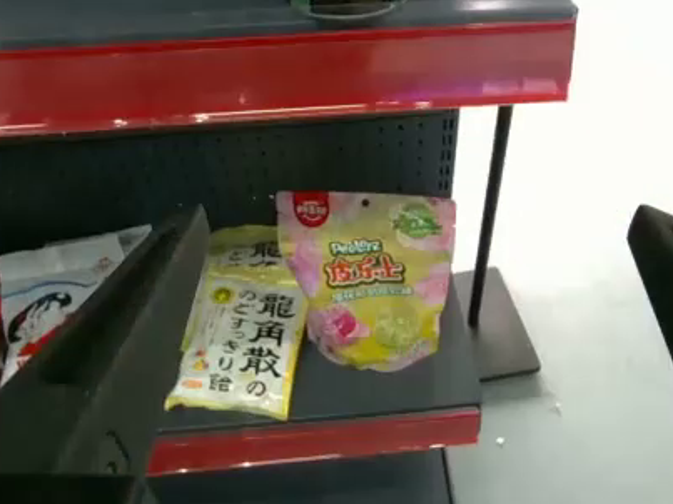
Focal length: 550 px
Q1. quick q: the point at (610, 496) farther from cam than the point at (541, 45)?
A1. yes

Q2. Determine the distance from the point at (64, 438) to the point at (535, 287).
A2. 1350 mm

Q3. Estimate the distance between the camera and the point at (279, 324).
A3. 646 mm

